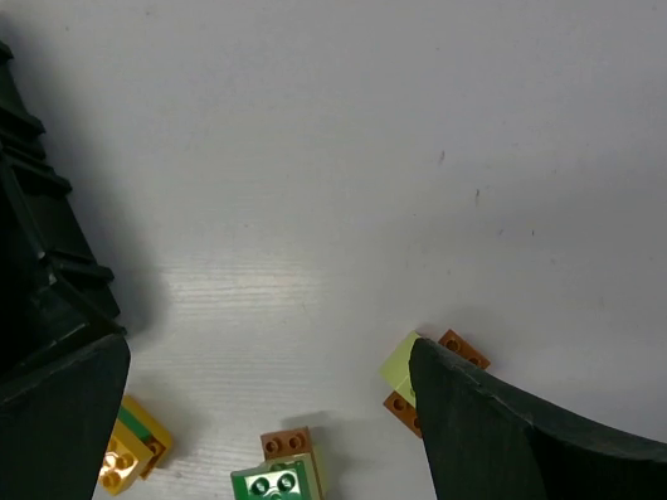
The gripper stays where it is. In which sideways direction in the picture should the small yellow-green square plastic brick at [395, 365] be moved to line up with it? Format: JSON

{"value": "left"}

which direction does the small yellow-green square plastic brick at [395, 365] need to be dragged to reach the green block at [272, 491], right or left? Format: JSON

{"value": "left"}

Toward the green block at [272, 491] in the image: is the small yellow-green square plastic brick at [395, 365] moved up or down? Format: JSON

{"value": "down"}

